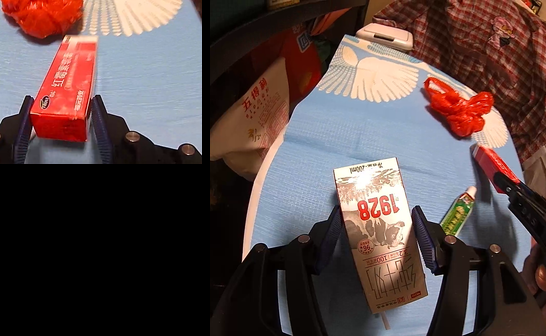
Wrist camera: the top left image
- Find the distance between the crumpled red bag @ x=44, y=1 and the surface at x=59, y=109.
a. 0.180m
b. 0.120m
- b
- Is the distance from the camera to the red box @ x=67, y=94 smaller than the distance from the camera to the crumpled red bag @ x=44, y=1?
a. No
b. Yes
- b
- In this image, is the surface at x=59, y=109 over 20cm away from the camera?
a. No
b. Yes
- a
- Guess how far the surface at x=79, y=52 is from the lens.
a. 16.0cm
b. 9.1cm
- a
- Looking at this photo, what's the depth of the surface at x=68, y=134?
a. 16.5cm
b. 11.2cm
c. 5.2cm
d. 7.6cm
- b
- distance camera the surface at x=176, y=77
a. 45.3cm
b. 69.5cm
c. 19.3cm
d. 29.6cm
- c
